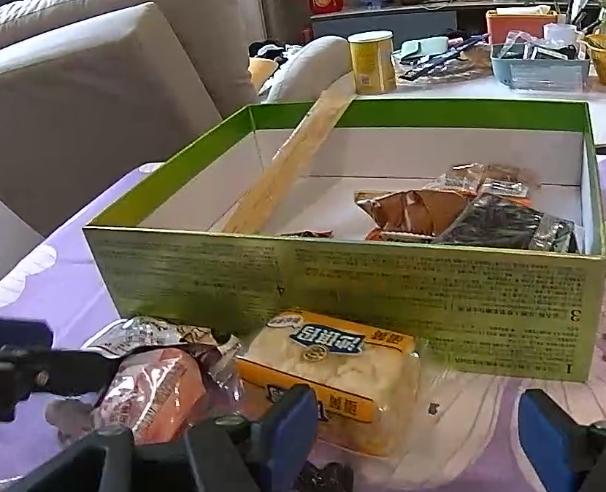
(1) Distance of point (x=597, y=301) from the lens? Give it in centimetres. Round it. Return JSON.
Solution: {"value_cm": 19}
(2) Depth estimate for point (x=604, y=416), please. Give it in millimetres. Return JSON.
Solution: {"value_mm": 195}
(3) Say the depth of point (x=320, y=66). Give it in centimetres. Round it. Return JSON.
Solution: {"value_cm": 106}
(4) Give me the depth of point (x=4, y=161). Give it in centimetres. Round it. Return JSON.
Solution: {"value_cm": 84}
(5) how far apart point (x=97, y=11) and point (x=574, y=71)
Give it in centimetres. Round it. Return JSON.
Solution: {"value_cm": 79}
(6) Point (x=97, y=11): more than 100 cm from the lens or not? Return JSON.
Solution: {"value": false}
